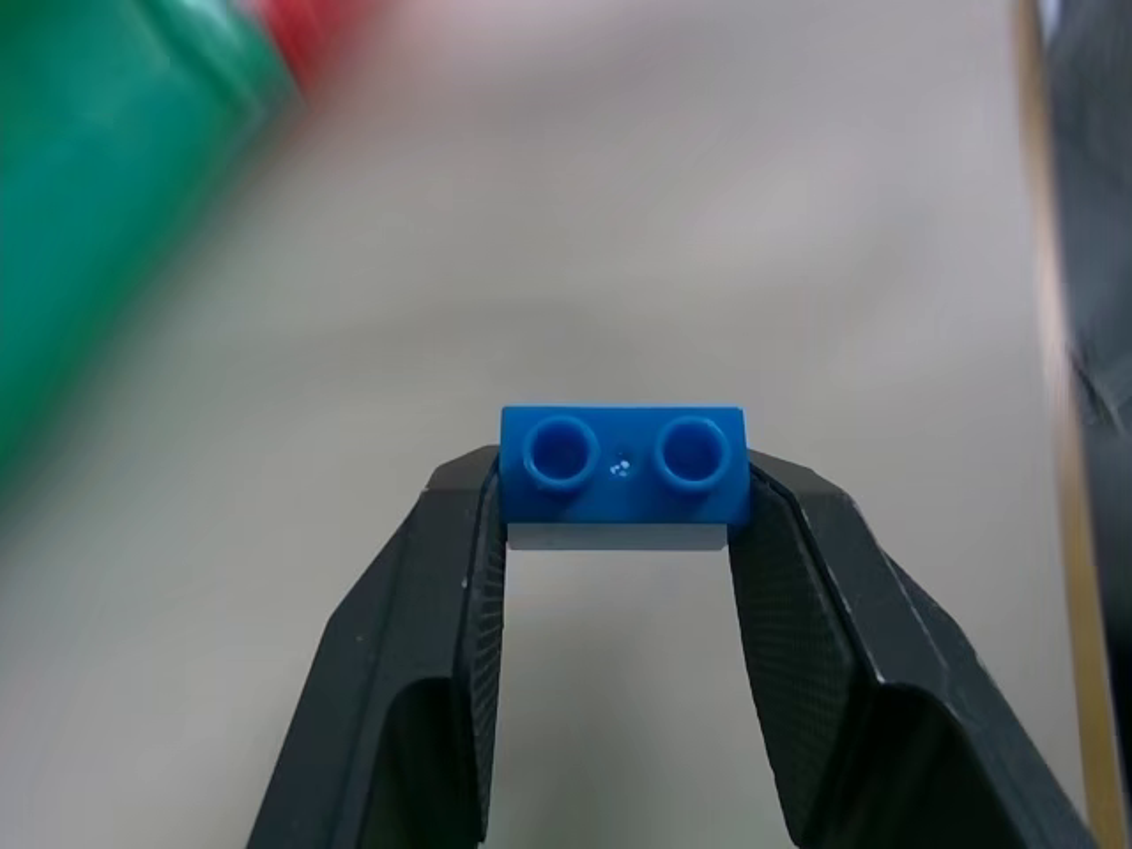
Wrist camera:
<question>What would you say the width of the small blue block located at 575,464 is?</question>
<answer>1.5 cm</answer>
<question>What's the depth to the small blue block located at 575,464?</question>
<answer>8.9 cm</answer>
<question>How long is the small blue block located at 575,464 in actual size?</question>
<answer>3.1 cm</answer>
